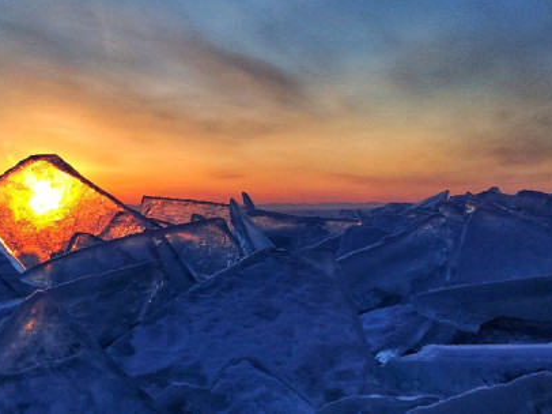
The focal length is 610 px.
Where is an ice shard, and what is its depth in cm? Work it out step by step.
Location: (253, 330)
Opposite edges: (109, 349), (359, 327)
Size in the image = sqrt((359 - 109)^2 + (349 - 327)^2) = 251 px
Real size ≈ 55.5 cm
Distance from the camera = focal length * real size / size in the image = 610 * 55.5 / 251 = 134.9 cm
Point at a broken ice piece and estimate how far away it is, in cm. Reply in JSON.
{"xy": [492, 364], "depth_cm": 116.9}
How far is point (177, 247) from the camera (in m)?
1.898
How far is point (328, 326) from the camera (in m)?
1.345
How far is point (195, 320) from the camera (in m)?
1.366
